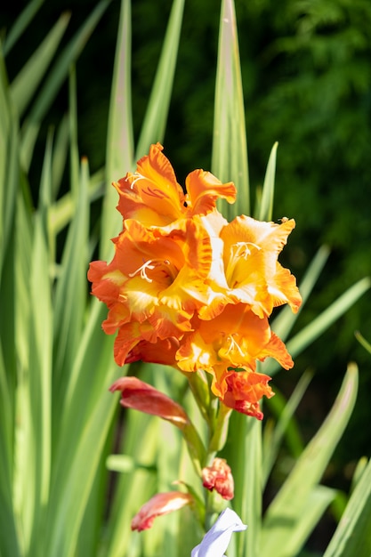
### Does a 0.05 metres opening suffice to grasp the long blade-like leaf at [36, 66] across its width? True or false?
true

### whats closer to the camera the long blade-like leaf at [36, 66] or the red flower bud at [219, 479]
the red flower bud

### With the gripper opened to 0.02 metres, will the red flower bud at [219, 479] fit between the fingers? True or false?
false

